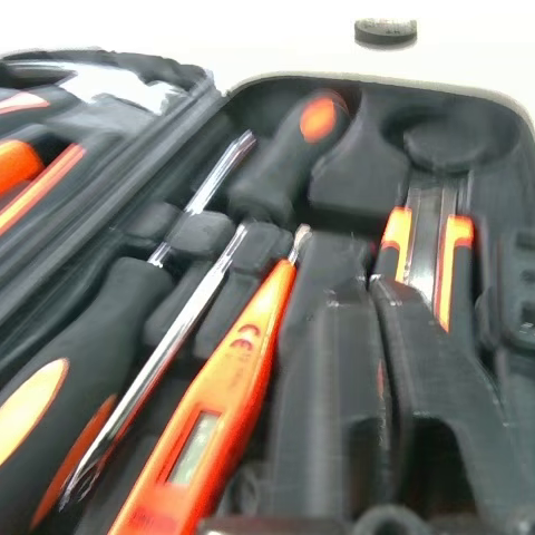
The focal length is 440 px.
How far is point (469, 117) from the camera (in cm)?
20.3
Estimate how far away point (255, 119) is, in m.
0.214
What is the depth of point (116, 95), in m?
0.221
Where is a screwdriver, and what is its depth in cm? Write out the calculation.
Position in the image: (38, 426)
Opposite edges: (28, 364), (108, 415)
Size in pixels = √((108 − 28)² + (415 − 364)²) = 95 px
Physical size ≈ 2.3 cm
Distance = focal length × physical size / size in pixels = 440 × 2.3 / 95 = 10.7 cm
